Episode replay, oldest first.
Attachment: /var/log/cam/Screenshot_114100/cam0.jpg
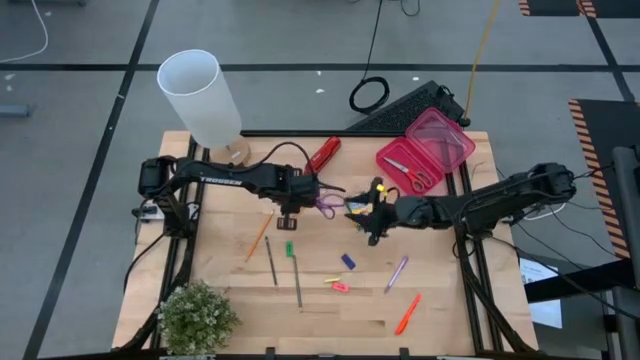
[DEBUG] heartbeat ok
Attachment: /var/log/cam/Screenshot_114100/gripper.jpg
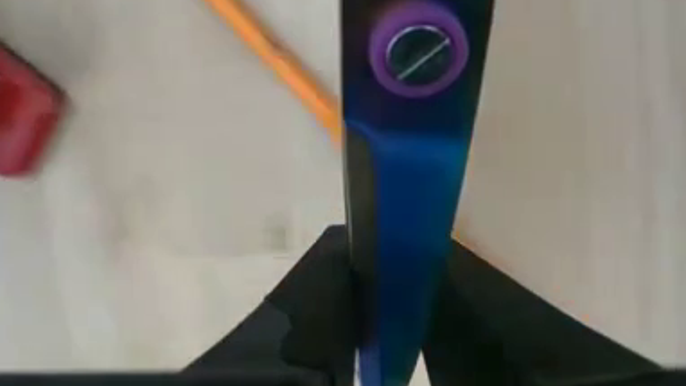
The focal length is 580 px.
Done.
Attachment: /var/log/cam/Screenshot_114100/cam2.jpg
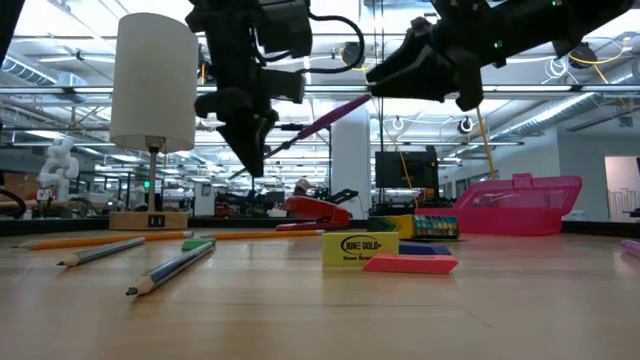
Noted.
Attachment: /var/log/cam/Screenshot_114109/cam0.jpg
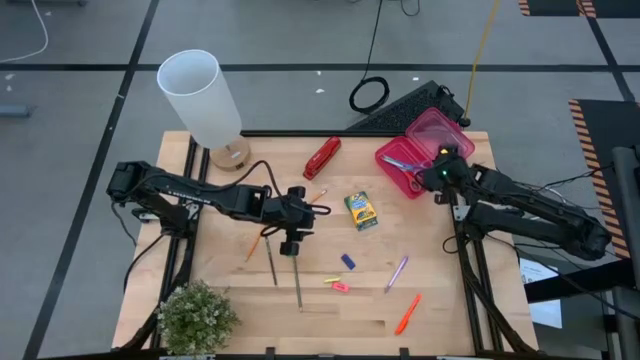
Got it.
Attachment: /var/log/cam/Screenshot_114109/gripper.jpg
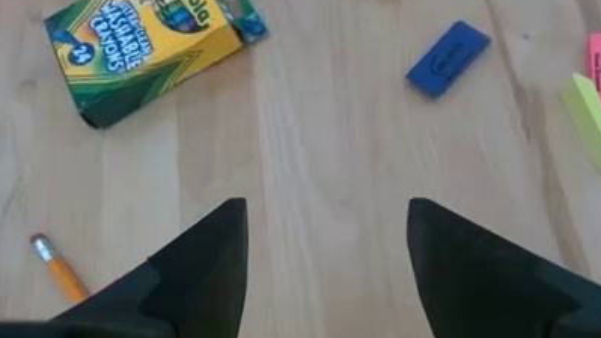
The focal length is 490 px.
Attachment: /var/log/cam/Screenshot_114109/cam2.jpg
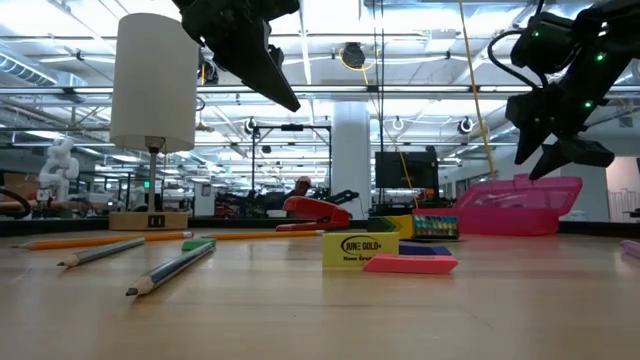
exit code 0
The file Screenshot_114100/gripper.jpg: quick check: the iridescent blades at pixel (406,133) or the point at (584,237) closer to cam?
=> Going with the iridescent blades at pixel (406,133).
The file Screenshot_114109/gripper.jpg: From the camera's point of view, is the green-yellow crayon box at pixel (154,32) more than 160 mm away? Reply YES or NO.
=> YES
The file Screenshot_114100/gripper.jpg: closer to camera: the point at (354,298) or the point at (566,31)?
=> The point at (354,298), it seems.
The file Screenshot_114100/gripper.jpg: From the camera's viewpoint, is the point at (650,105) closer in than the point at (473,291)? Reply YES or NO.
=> NO
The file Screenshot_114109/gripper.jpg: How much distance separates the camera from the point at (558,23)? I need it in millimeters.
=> The point at (558,23) sits about 261 mm away.
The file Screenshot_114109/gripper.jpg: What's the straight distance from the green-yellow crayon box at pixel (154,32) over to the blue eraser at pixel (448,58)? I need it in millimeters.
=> I get 160 mm.
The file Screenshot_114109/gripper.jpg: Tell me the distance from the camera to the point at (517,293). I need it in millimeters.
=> Close to 67 mm.
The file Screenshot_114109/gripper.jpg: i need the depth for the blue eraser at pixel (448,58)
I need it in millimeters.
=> 258 mm.
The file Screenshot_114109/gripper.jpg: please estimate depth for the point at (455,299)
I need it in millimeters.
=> Roughly 85 mm.
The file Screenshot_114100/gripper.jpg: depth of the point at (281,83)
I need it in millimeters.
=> Maybe 180 mm.
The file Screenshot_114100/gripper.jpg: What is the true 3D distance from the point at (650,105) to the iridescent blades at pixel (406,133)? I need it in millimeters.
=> 132 mm
